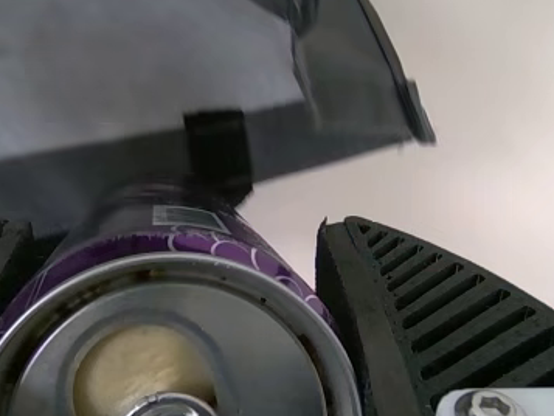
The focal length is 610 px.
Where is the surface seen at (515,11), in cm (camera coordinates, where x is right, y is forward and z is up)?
(15.9, 41.6, 13.1)

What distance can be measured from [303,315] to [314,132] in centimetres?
18.6

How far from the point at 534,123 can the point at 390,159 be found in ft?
0.335

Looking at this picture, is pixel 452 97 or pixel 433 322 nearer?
pixel 433 322

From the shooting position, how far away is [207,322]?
86 mm

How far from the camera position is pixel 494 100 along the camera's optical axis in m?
0.405

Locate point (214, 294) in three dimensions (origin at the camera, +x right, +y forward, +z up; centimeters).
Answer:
(-0.9, 8.6, -1.2)

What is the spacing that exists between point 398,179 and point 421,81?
0.066 meters

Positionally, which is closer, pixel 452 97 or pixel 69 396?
pixel 69 396

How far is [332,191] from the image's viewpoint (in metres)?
0.376

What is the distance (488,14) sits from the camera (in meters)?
0.412

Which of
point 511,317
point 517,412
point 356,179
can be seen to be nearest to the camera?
point 517,412

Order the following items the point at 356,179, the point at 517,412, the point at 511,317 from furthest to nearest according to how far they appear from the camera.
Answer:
the point at 356,179 → the point at 511,317 → the point at 517,412

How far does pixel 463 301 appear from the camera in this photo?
0.296 ft

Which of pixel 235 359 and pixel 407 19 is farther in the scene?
pixel 407 19

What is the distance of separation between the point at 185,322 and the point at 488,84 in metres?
0.366

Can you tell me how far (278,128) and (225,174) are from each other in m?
0.031

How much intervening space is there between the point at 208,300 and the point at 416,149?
0.323 meters

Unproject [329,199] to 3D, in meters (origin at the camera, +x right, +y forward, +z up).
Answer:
(0.031, 0.375, 0.005)

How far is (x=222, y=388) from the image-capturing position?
0.085 meters

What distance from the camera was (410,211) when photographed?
15.11 inches

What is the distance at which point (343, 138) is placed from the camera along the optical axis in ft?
0.876

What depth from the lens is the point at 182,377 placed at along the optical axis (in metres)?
0.085
